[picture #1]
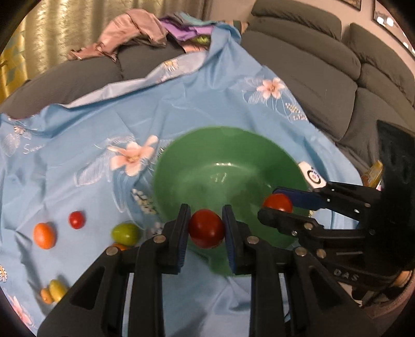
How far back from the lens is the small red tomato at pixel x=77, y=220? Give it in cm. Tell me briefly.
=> About 17.3 centimeters.
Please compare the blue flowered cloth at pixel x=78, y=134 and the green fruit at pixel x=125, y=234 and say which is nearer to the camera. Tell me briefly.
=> Should be the green fruit.
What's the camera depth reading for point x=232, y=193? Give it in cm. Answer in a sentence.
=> Point x=232, y=193 sits about 25.9 centimeters away.
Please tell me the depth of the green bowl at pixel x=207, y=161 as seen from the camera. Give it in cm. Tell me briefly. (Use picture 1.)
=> About 27.4 centimeters.
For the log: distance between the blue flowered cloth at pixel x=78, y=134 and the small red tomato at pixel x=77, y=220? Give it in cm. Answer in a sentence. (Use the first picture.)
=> It comes to 26.3 centimeters.
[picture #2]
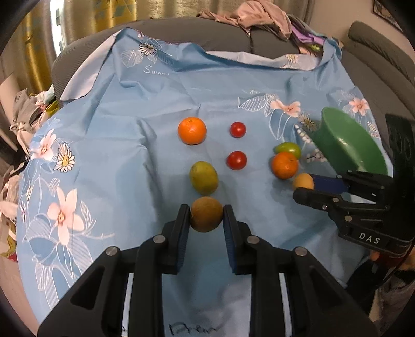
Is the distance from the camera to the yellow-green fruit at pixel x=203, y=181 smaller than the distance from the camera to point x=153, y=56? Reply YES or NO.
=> YES
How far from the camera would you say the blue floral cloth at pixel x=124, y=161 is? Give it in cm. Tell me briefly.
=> Roughly 20.0 centimeters.
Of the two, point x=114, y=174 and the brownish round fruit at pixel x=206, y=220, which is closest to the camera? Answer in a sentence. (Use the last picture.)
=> The brownish round fruit at pixel x=206, y=220 is nearer the lens.
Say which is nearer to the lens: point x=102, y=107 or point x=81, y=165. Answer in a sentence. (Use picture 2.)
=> The nearer one is point x=81, y=165.
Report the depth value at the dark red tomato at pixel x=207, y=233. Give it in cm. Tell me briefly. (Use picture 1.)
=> Roughly 9.7 centimeters.
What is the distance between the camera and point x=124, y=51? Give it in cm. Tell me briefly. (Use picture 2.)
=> Roughly 33.1 centimeters from the viewpoint.
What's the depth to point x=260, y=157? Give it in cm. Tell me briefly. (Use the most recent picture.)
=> 25.4 centimeters, roughly.
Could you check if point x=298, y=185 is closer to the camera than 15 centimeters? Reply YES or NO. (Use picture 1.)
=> NO
